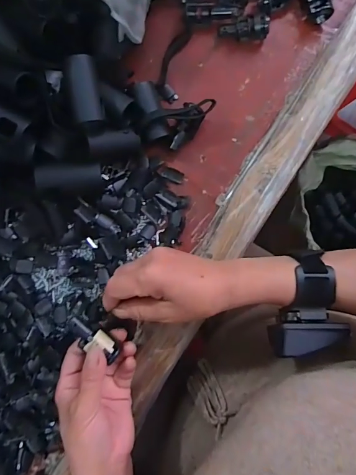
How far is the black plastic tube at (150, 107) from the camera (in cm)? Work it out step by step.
Endpoints: (140, 82), (159, 140)
True size ≈ 6.5 cm
Size in pixels = √((159 − 140)² + (140 − 82)²) = 61 px
Focal length ≈ 350 px
Depth = focal length × true size ÷ size in pixels = 350 × 6.5 ÷ 61 = 37.3 cm
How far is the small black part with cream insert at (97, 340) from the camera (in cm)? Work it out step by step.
Endpoints: (68, 324), (119, 353)
True size ≈ 5.2 cm
Size in pixels = √((119 − 68)² + (353 − 324)²) = 59 px
Depth = focal length × true size ÷ size in pixels = 350 × 5.2 ÷ 59 = 30.8 cm
